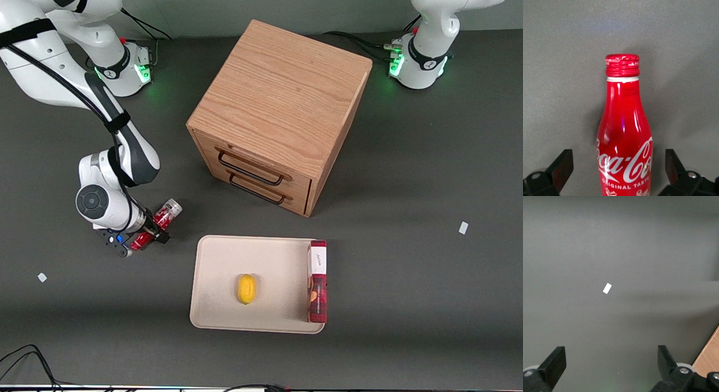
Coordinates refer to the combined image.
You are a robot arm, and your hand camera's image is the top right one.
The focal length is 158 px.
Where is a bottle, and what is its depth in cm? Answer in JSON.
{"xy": [623, 135], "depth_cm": 11.7}
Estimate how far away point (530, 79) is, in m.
0.150
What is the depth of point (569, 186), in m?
0.180
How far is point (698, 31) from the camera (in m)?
0.148
